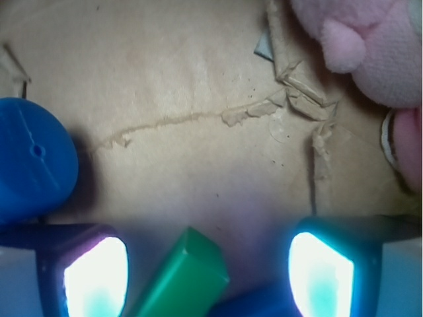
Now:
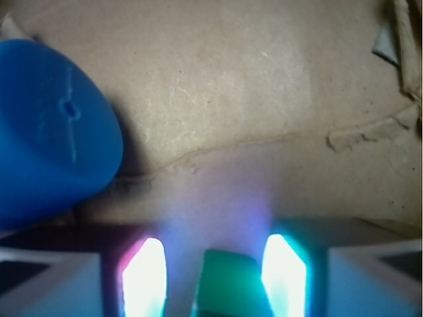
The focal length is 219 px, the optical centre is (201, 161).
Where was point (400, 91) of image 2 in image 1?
[275, 80]
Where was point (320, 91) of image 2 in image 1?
[215, 82]
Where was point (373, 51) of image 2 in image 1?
[254, 52]
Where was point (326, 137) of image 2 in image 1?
[221, 115]
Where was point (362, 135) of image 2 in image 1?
[246, 112]
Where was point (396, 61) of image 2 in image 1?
[271, 58]
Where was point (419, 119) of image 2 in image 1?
[288, 98]
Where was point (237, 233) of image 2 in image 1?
[160, 191]
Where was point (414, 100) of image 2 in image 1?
[286, 85]
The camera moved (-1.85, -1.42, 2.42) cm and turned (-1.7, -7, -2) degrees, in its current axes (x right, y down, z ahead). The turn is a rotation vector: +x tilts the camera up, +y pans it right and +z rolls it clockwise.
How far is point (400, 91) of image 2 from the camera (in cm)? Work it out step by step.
Match in image 1: (275, 80)
Lens distortion: too large to triangulate
Depth by eye ~ 6.2 cm
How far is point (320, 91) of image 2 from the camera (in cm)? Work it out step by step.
Match in image 1: (215, 82)
Lens distortion: small
Corrected for the turn = (215, 82) rotated by (1.7, 7, 2) degrees = (245, 74)
Parallax in x = 245 - 320 = -75 px
Pixels from centre = 245 - 201 = 44 px
Depth = (focal length * move right - pixels from centre * move ahead) / parallax = (219 * (-1.85) - 44 * 2.42) / (-75) = (-405.15 - 106.48) / (-75) = -511.63 / (-75) = 6.8 cm
